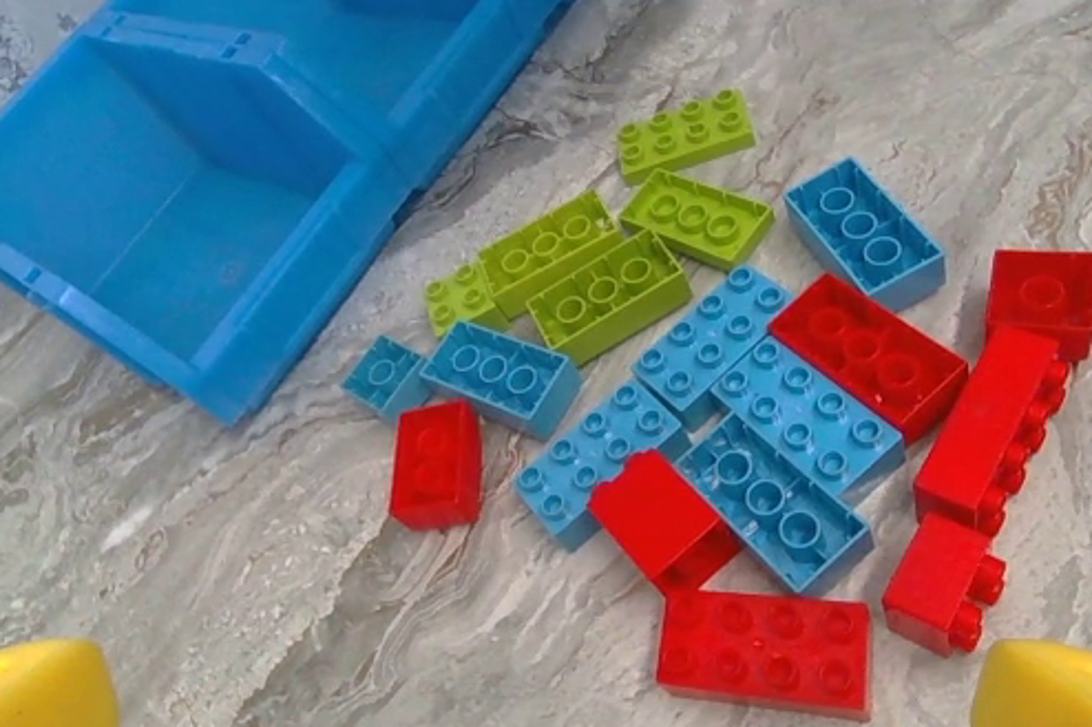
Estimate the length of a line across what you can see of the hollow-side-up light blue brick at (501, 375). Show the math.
Physical span: about 3.7 cm
Edges: (485, 417), (516, 339)
Span in the image = sqrt((516 - 485)^2 + (417 - 339)^2) = 84 px
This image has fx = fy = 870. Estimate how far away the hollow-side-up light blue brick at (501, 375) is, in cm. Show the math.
Depth = focal length * physical span / span in the image = 870 * 3.7 / 84 = 38.3 cm
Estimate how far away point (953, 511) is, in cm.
26.1
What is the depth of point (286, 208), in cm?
52.5
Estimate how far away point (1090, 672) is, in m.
0.079
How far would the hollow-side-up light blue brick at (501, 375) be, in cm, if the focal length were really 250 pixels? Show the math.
Depth = focal length * physical span / span in the image = 250 * 3.7 / 84 = 11.0 cm
